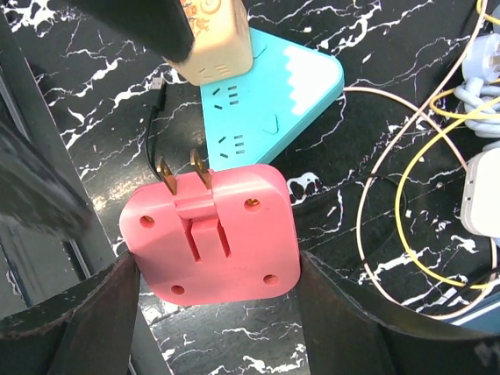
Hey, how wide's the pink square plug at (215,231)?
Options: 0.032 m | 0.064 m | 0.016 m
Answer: 0.064 m
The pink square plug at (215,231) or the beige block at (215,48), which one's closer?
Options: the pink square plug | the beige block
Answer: the pink square plug
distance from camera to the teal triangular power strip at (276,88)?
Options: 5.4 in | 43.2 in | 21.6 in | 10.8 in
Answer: 10.8 in
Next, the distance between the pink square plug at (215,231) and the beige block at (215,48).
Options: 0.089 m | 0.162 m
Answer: 0.162 m
